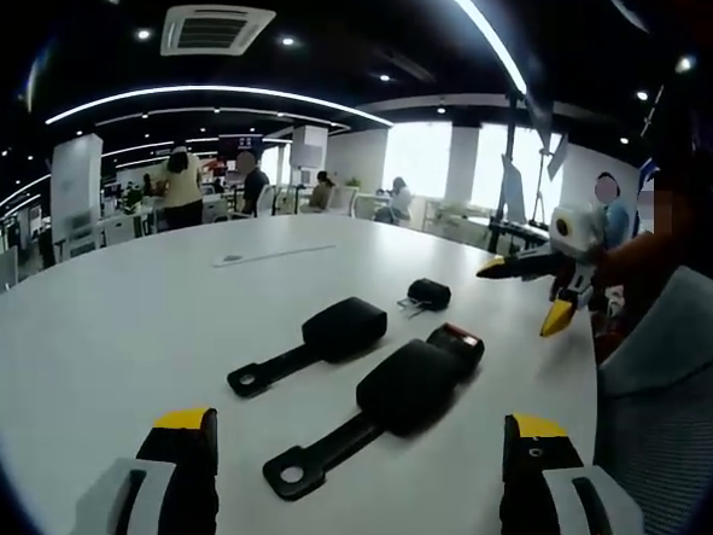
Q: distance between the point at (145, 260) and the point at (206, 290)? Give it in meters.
0.278 m

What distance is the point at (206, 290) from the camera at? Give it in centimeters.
32.0 cm

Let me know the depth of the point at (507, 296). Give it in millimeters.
389 mm

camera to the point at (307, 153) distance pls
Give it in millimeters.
4389 mm

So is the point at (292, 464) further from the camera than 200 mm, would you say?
no

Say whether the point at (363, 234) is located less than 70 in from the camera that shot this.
yes

